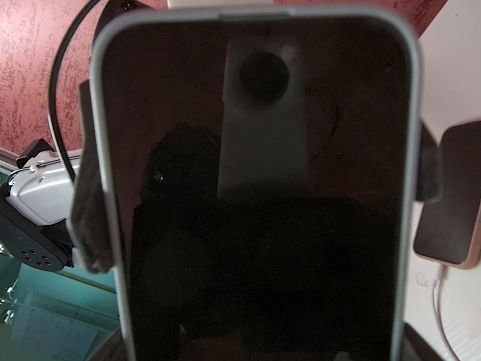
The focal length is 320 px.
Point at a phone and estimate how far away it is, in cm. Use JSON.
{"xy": [454, 219], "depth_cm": 32.6}
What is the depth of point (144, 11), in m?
0.07
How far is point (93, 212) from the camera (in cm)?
7.4
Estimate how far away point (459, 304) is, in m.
0.30
